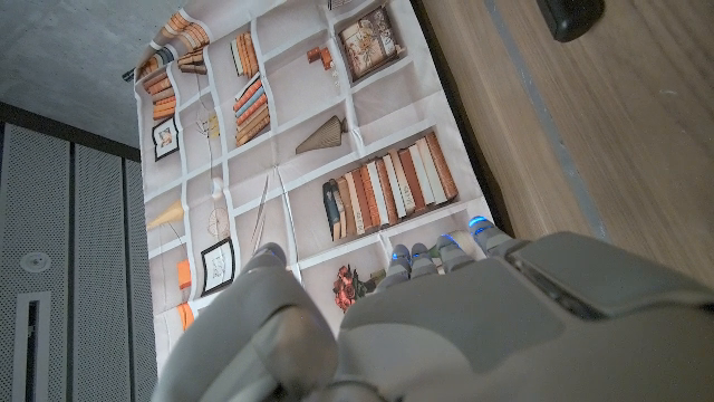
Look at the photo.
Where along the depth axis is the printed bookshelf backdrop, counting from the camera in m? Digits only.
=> 0.558
